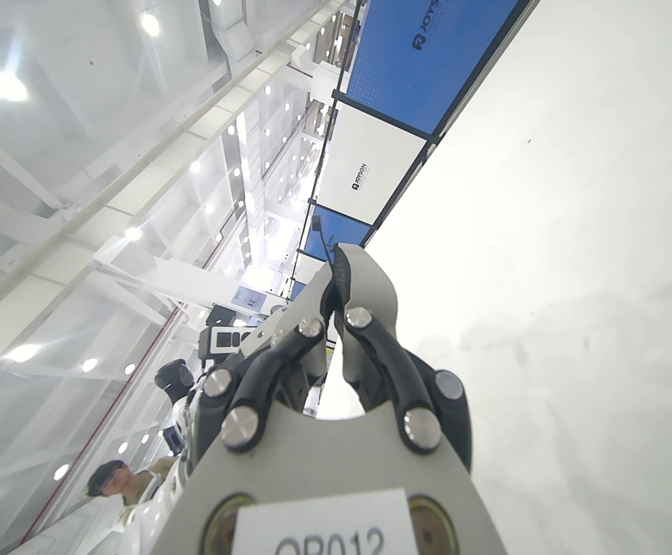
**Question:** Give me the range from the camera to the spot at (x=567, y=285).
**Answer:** 0.13 metres

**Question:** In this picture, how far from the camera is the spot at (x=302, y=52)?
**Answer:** 8.66 metres

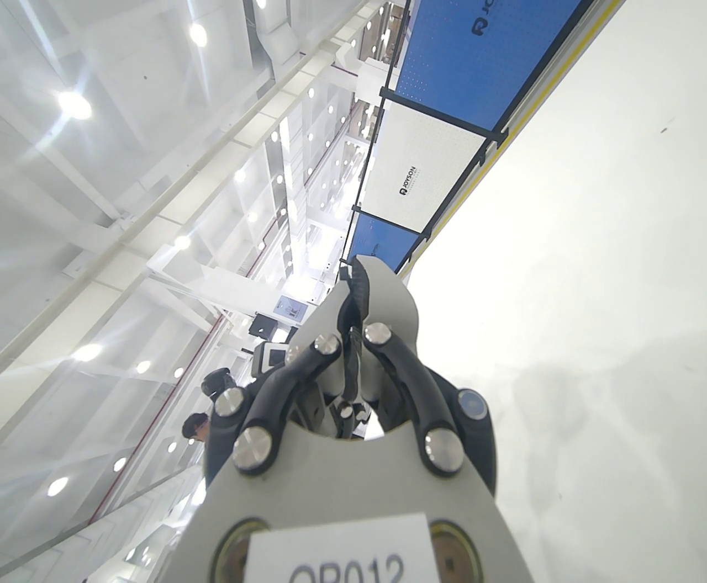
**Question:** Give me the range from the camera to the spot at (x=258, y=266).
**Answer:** 8.77 metres

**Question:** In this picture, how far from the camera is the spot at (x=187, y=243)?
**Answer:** 6.44 metres

